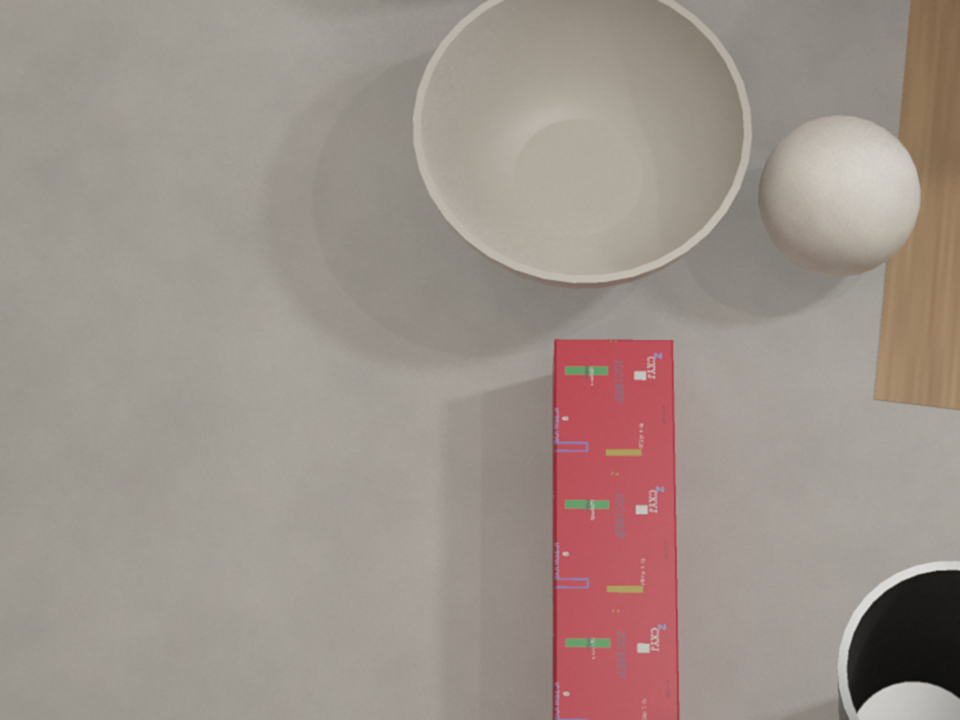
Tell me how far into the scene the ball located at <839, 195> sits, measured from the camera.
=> 3.9 feet
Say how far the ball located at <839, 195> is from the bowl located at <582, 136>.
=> 0.4 feet
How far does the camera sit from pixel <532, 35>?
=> 4.1 feet
